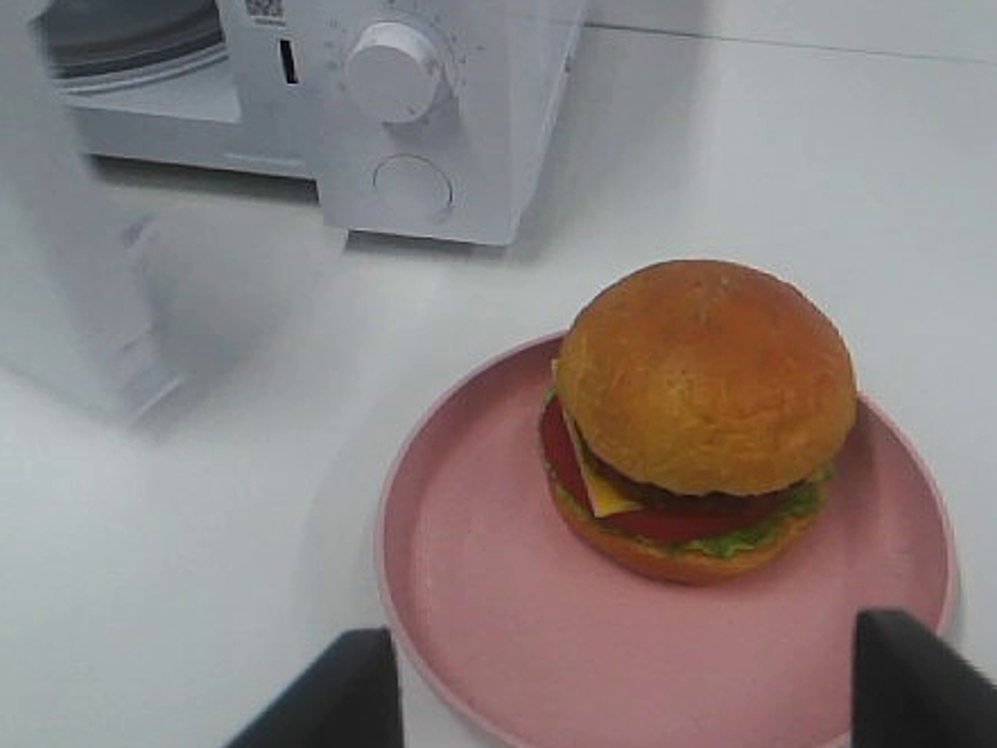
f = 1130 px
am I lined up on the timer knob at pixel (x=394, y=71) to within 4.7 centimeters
no

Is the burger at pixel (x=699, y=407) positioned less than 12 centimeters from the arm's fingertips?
no

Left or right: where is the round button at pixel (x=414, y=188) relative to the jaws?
left

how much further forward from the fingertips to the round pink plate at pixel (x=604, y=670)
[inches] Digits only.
9.2

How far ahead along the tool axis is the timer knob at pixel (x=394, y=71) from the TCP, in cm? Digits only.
37.0

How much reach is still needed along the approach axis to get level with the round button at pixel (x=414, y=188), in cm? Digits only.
41.7

